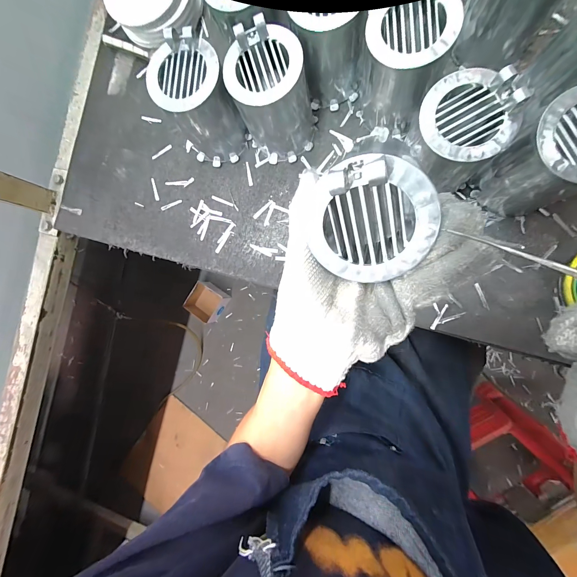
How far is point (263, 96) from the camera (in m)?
0.298
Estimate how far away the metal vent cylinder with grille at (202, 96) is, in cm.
35.7
